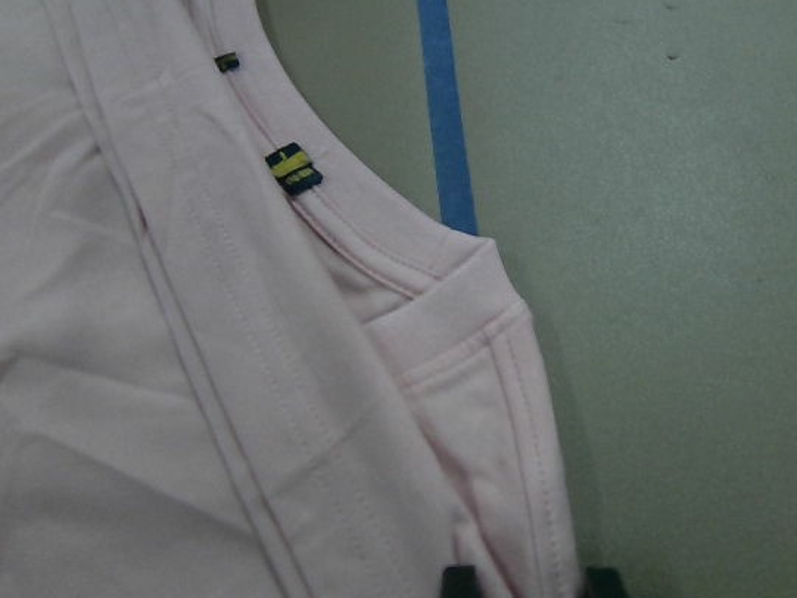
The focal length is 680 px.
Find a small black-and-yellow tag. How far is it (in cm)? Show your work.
Pixel: (289, 164)
Endpoints: (277, 180), (309, 159)
Size in pixels = √((309 - 277)² + (180 - 159)²) = 38 px
Real size ≈ 1.1 cm
Distance from the camera = focal length · real size / size in pixels = 680 · 1.1 / 38 = 19.7 cm
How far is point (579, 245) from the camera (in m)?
0.193
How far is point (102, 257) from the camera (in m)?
0.197
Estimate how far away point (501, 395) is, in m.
0.174
